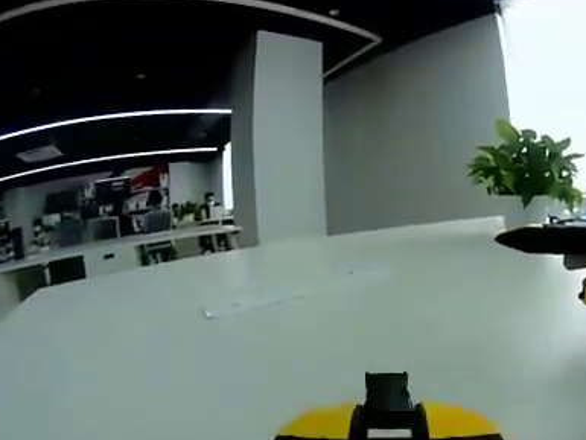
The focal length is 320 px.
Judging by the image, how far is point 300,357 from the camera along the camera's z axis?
0.262 m

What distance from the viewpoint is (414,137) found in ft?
8.997

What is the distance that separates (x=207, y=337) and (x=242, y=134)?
2.681 m

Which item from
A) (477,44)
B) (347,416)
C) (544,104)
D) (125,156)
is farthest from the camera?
(125,156)

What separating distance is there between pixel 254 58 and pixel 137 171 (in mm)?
4018

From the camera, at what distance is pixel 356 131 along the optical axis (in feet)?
11.149

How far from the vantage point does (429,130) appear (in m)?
2.590

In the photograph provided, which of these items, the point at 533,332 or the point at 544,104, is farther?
the point at 544,104

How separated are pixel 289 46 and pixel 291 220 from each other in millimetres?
1587

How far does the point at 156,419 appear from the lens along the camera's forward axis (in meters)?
0.180

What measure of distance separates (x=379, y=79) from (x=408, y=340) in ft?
10.754

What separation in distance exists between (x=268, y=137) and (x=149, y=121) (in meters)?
3.340

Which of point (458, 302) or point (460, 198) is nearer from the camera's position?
point (458, 302)

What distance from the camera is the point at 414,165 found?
2776mm

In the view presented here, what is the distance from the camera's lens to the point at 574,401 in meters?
0.118

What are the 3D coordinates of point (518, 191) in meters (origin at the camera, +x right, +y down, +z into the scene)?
(0.583, -0.092, 0.699)

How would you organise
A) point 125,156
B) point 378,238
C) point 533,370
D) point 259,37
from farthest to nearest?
1. point 125,156
2. point 259,37
3. point 378,238
4. point 533,370

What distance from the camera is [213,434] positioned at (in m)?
0.165

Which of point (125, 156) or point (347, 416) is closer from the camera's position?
point (347, 416)

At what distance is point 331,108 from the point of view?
376.7 cm

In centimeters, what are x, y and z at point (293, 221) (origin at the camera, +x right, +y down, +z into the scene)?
(0.0, 1.3, 279.2)

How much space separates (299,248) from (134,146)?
220.66 inches

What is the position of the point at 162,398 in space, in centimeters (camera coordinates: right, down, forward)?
(-11.1, 12.9, 20.9)
